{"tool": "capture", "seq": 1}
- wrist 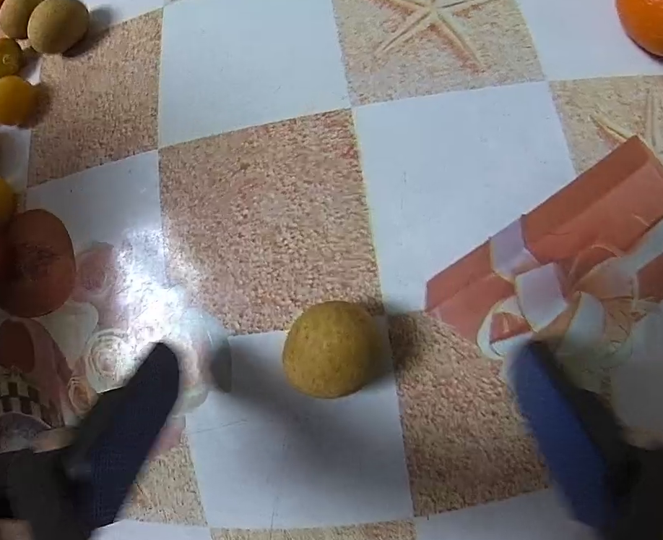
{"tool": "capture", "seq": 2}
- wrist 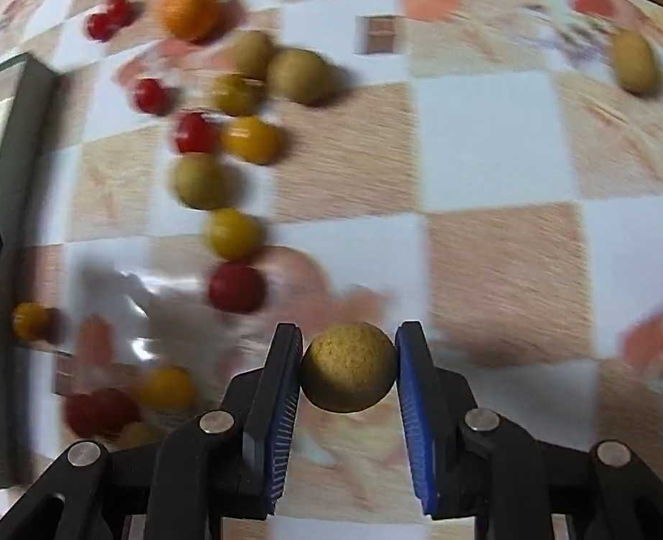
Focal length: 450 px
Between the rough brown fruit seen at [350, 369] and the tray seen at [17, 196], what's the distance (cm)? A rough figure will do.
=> 25 cm
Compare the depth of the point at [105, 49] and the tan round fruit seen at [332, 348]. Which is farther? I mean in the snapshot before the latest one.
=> the point at [105, 49]
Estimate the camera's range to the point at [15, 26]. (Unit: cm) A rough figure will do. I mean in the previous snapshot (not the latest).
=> 14 cm
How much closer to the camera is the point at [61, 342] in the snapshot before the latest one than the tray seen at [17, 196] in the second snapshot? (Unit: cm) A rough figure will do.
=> 9 cm
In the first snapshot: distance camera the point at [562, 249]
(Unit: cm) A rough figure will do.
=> 12 cm
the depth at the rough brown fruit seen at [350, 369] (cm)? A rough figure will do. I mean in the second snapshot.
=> 11 cm
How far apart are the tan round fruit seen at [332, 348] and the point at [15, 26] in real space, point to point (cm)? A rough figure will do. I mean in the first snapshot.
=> 19 cm
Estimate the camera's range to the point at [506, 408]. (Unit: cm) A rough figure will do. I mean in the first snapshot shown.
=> 12 cm
